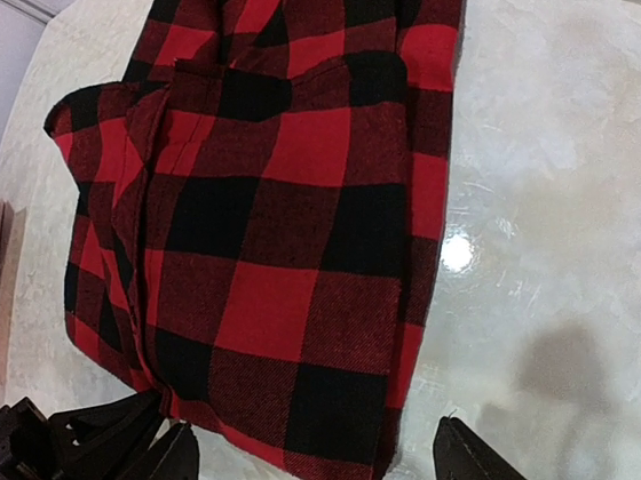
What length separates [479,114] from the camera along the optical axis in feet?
0.565

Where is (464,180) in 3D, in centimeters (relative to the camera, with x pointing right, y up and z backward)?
(6.6, 2.8, -17.1)

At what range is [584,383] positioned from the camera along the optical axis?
0.430 ft

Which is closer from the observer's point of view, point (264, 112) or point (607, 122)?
point (607, 122)

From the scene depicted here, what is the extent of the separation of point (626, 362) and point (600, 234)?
5.6 cm

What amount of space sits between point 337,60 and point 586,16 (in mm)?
141

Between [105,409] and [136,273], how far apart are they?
9.1 cm

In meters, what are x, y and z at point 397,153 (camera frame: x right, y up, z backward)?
(0.033, 0.037, -0.163)

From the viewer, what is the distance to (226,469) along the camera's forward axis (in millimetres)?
200

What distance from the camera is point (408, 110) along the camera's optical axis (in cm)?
17.6

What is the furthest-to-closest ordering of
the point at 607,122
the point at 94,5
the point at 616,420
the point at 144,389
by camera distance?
1. the point at 94,5
2. the point at 144,389
3. the point at 607,122
4. the point at 616,420

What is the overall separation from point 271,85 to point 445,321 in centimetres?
15.1

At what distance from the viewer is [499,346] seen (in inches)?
5.95

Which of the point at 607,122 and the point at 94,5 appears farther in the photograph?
the point at 94,5

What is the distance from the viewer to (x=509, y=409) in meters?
0.144

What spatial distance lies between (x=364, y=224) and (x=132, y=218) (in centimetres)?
11.7

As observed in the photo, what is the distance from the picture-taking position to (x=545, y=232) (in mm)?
151

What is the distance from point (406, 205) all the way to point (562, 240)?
0.236ft

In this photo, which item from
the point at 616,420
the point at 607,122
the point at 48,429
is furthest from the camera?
the point at 48,429

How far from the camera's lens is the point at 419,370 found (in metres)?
0.165

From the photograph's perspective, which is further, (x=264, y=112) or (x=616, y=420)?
(x=264, y=112)

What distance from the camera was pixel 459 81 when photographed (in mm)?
179

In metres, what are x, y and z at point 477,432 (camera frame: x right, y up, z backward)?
(0.069, -0.084, -0.147)
